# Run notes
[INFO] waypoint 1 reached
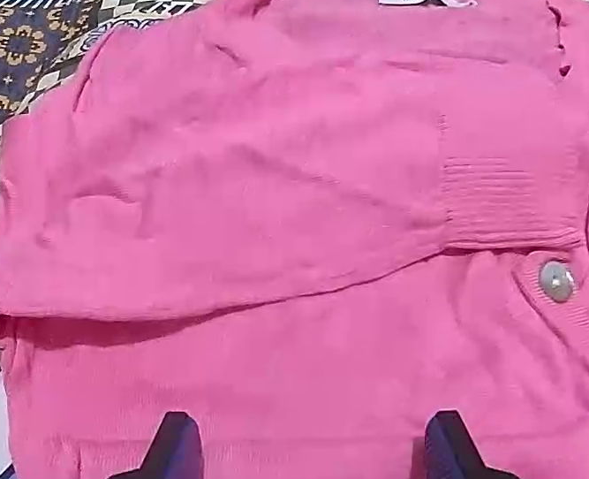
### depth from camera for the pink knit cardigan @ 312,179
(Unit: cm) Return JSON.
{"estimate_cm": 17.8}

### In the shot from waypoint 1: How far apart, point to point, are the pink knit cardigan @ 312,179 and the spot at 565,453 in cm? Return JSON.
{"estimate_cm": 11.6}

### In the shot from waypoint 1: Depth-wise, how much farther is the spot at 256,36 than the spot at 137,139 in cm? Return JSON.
{"estimate_cm": 3.6}

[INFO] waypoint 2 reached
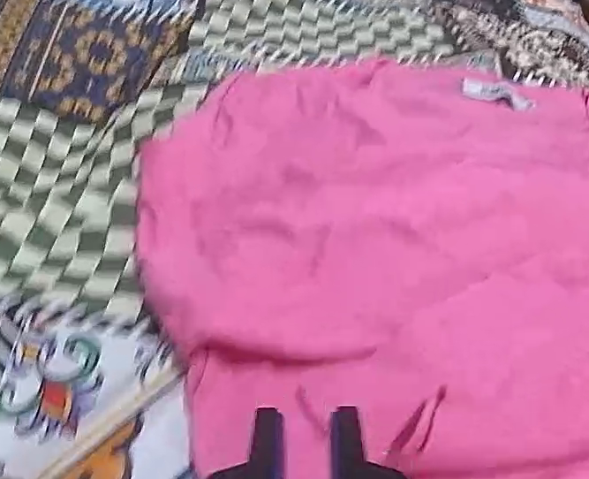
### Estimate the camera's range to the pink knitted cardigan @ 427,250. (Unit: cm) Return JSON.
{"estimate_cm": 22.4}

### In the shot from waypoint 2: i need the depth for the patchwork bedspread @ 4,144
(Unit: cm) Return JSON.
{"estimate_cm": 30.8}

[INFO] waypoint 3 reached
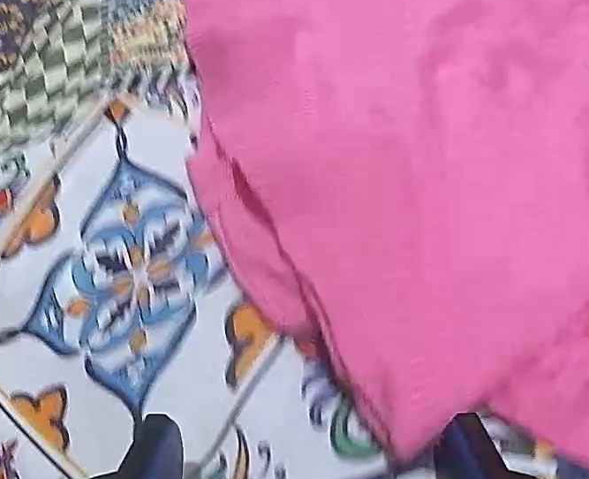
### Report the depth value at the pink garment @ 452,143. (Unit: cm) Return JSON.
{"estimate_cm": 18.9}

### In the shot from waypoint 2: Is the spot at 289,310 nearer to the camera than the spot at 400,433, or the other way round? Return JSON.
{"estimate": "spot at 400,433"}

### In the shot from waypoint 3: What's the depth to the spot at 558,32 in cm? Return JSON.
{"estimate_cm": 24.3}

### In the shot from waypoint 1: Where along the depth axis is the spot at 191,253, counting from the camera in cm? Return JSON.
{"estimate_cm": 16.7}

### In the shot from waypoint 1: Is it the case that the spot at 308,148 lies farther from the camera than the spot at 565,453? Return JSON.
{"estimate": true}

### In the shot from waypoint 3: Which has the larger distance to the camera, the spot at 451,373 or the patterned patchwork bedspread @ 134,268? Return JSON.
{"estimate": "patterned patchwork bedspread @ 134,268"}

